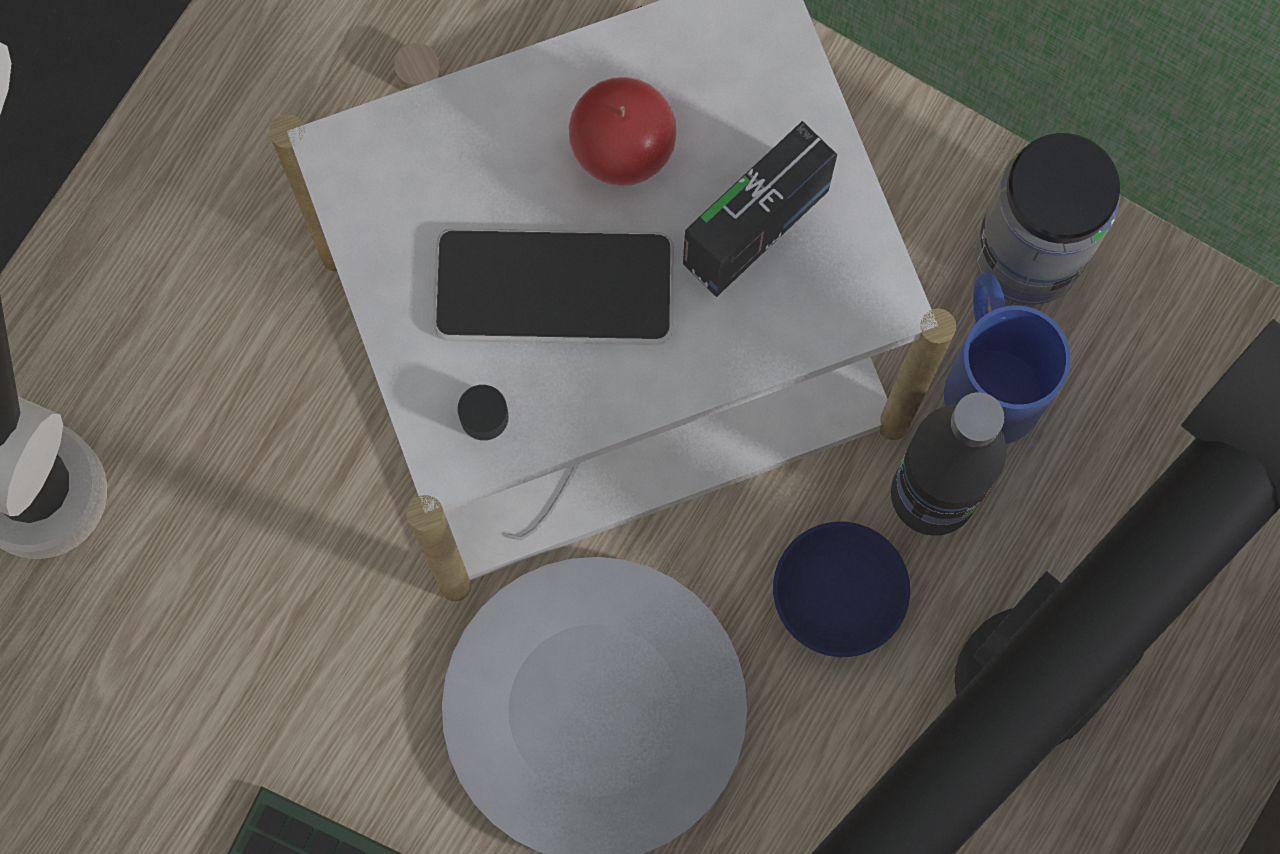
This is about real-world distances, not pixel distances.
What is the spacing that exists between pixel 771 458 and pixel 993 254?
205mm

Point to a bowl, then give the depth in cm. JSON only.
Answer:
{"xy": [841, 589], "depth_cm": 171.5}

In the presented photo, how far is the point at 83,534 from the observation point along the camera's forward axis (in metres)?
1.710

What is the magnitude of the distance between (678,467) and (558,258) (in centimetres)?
27.4

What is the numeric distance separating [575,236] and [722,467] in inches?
11.19

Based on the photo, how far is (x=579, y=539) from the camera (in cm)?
172.3

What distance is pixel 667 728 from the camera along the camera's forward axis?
5.557 ft

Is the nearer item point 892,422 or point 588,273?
point 588,273

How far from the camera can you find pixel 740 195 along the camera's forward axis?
143.4cm

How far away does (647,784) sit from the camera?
66.30 inches

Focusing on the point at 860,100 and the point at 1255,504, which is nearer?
the point at 1255,504

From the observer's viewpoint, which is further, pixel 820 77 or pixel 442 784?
pixel 442 784

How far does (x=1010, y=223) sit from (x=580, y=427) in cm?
34.8

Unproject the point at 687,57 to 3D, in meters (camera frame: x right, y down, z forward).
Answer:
(0.029, -0.224, 1.527)

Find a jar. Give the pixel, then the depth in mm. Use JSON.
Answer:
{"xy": [1048, 217], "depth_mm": 1619}

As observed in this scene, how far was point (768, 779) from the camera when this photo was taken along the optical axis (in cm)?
169.0

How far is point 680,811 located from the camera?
1.670 metres

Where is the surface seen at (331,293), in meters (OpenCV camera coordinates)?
(-0.217, -0.094, 1.765)

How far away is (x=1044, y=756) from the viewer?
1.325 meters
